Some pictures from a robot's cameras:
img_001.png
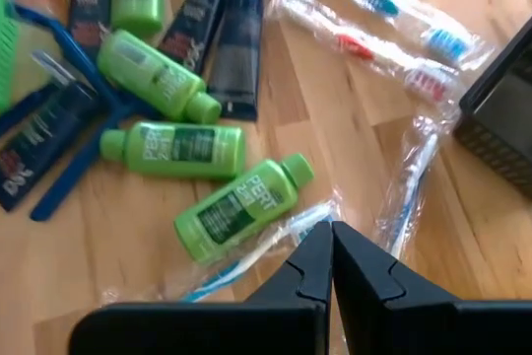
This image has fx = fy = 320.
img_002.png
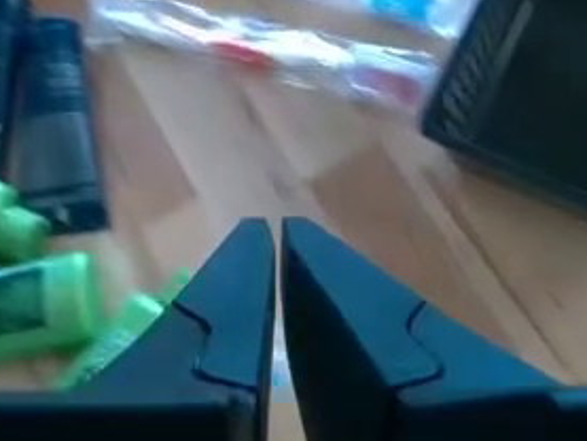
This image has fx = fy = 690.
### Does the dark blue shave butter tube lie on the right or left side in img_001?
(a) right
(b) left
b

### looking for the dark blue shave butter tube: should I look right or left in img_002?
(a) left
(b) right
a

